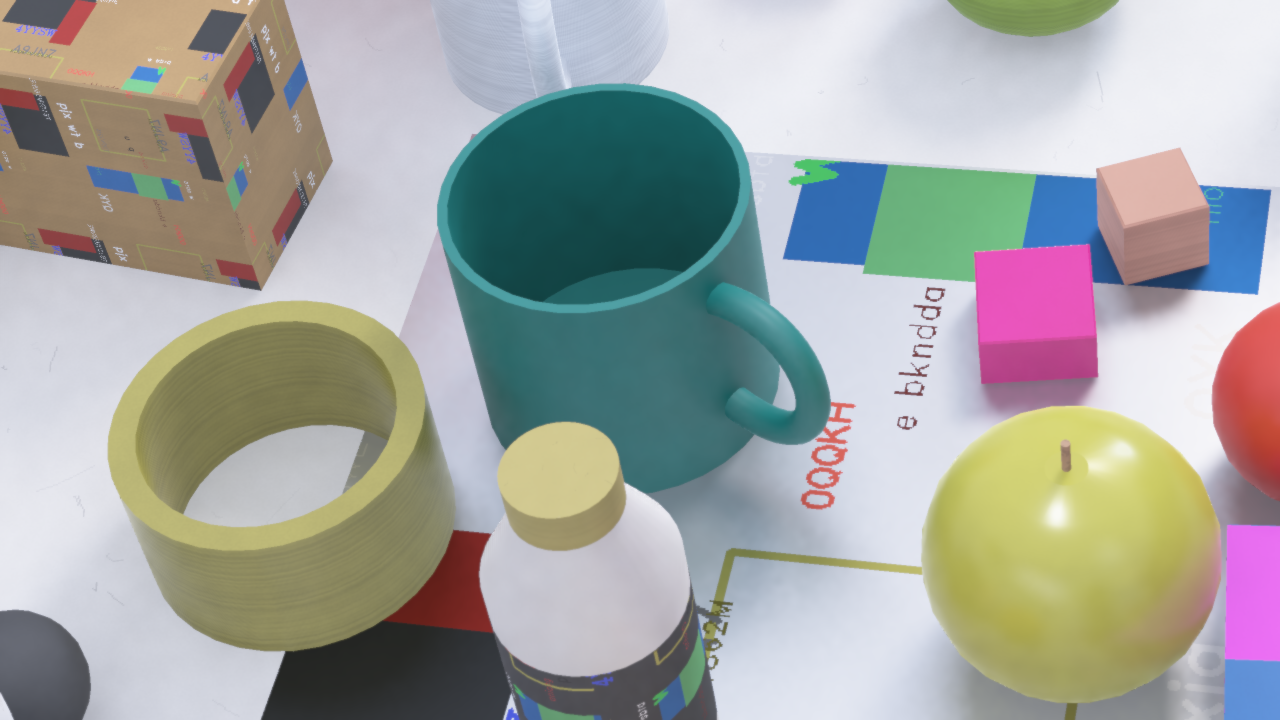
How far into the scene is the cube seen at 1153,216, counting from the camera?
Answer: 88.7 cm
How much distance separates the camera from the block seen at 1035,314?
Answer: 87.9 cm
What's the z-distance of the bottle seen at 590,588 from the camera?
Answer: 73.4 cm
